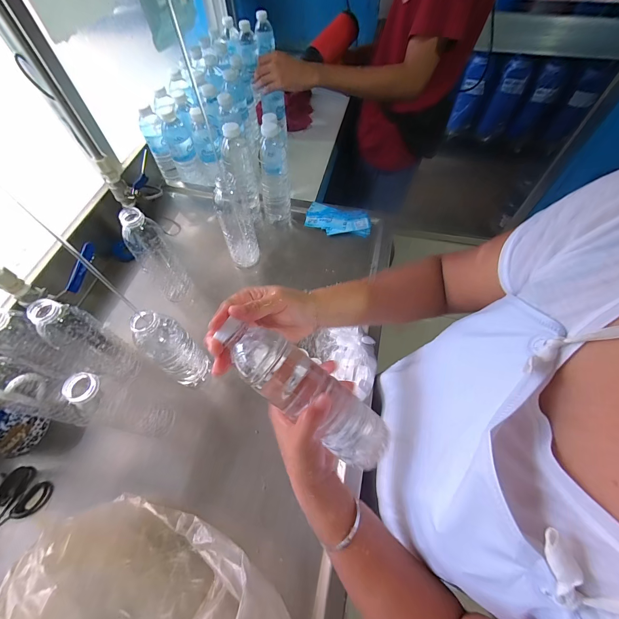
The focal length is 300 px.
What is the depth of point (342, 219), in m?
0.70
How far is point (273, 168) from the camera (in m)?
0.60
